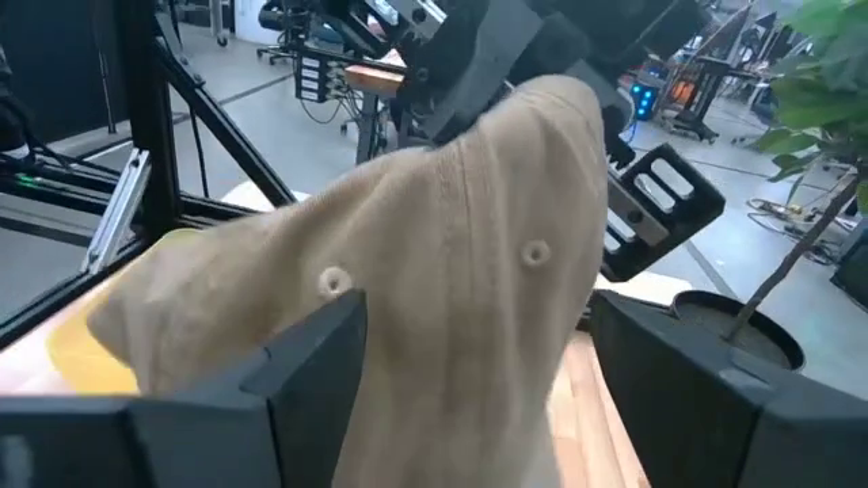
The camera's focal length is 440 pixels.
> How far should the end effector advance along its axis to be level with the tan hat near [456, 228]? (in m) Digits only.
0.011
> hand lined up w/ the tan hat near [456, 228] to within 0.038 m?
Yes
